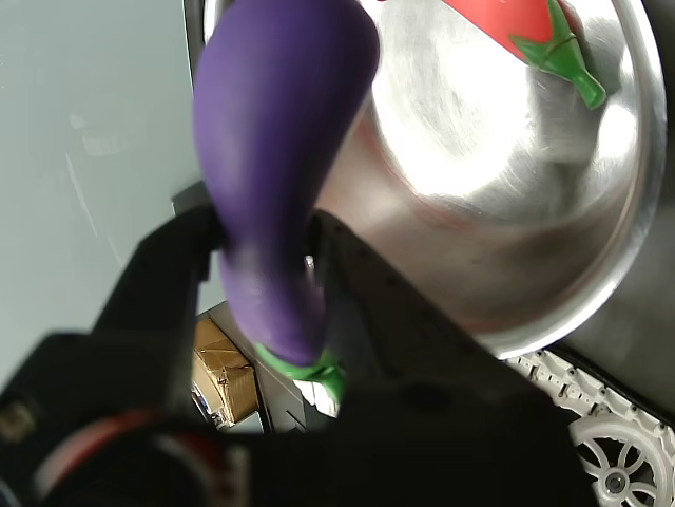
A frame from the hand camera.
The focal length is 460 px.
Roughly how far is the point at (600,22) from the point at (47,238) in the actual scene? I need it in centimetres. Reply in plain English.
The segment joining the point at (600,22) and the point at (47,238) has a length of 49.1 cm.
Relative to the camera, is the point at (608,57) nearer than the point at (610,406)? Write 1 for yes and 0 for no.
1
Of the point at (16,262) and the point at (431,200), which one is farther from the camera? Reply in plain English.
Between the point at (431,200) and the point at (16,262), the greater distance from the camera belongs to the point at (16,262).
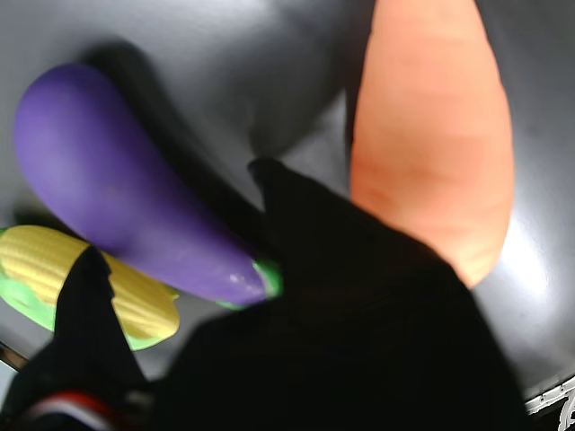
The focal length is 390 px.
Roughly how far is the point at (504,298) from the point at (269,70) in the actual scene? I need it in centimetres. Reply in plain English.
The segment joining the point at (504,298) and the point at (269,70) has a length of 16.5 cm.
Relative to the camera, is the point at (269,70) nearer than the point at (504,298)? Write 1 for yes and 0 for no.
1
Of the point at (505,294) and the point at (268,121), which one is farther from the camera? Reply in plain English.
Between the point at (268,121) and the point at (505,294), the greater distance from the camera belongs to the point at (505,294).
